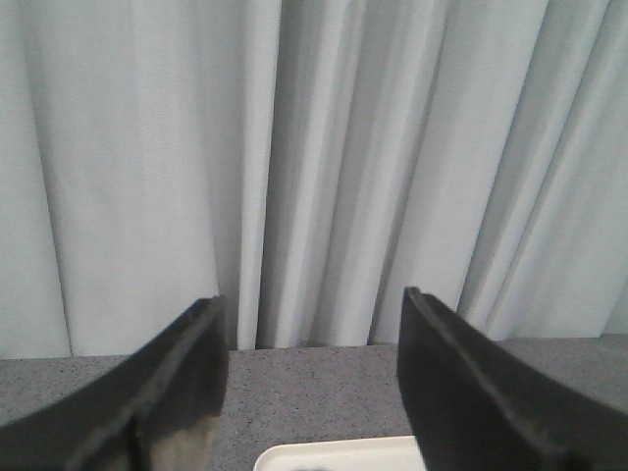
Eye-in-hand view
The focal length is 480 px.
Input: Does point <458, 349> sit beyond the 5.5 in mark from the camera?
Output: No
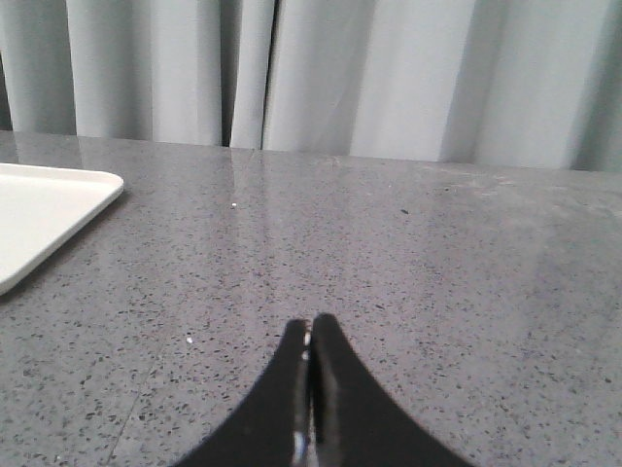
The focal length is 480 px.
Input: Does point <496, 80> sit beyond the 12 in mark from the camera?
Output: Yes
